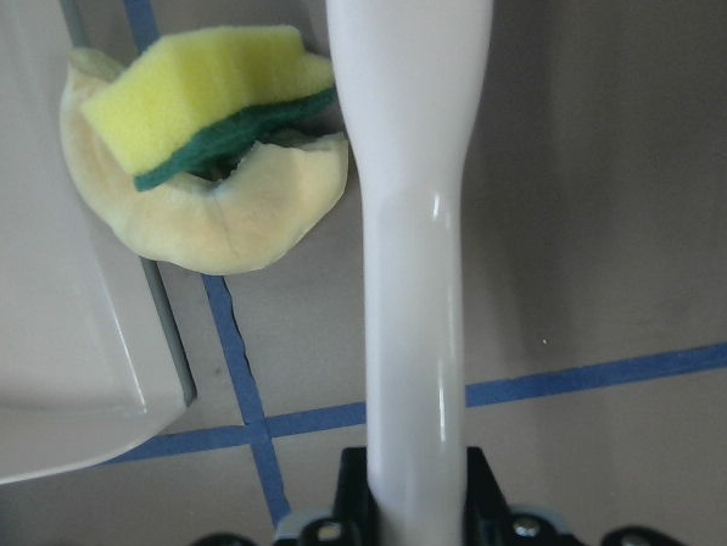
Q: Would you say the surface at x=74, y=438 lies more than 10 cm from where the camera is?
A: yes
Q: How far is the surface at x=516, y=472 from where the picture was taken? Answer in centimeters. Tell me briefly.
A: The surface at x=516, y=472 has a depth from the camera of 23.2 cm.
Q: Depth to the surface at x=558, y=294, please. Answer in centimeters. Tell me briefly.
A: The camera is separated from the surface at x=558, y=294 by 21.2 cm.
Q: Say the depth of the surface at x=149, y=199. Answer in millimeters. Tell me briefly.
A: The camera sees the surface at x=149, y=199 at a depth of 188 mm.
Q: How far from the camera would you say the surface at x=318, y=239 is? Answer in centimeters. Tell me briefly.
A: The surface at x=318, y=239 lies at roughly 21.9 cm from the camera.
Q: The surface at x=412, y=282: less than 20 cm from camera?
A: yes
